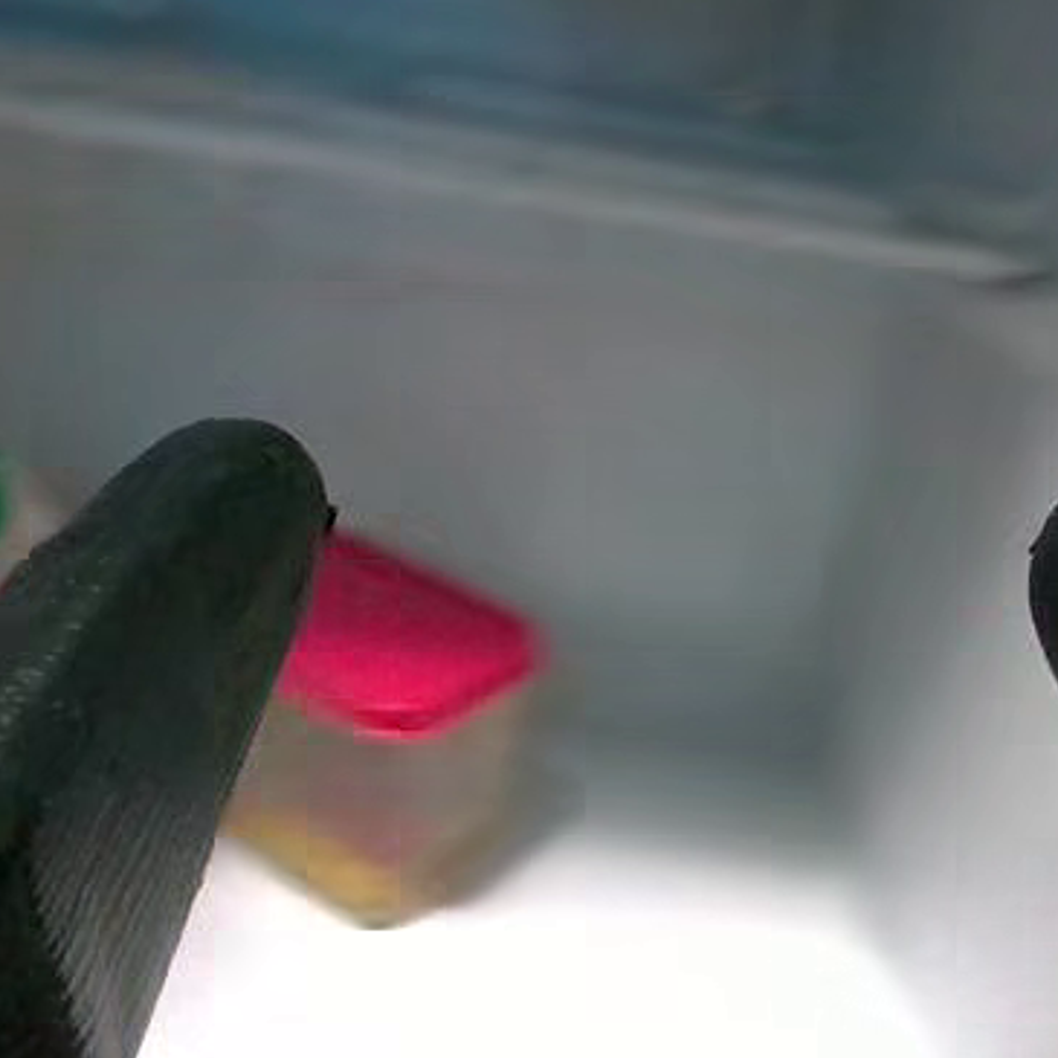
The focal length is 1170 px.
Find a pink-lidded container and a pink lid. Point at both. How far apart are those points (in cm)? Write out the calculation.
Pink-lidded container: pixel (384, 769), depth ≈ 26.6 cm
Pink lid: pixel (395, 653), depth ≈ 29.1 cm
Gap in the image plane ≈ 2.1 cm
Depth gap = 29.1 - 26.6 = 2.5 cm
Straight-line distance = √(gap in the image plane² + depth gap²) = √(2.1² + 2.5²) = 3.3 cm
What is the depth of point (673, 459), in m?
0.369
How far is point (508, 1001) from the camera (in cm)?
27.9
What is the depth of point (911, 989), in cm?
27.4
